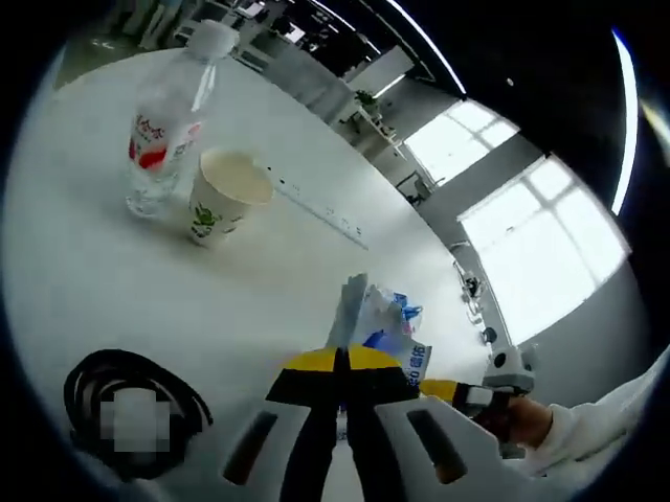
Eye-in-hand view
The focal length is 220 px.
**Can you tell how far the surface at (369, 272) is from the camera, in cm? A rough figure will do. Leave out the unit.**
42

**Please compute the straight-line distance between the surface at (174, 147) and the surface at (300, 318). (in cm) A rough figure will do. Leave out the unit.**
22

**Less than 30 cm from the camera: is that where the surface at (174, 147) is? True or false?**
True

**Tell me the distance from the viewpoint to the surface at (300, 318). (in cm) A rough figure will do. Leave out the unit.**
24

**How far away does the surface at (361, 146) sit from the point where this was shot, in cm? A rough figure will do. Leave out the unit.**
349

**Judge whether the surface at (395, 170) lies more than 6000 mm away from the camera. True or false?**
False

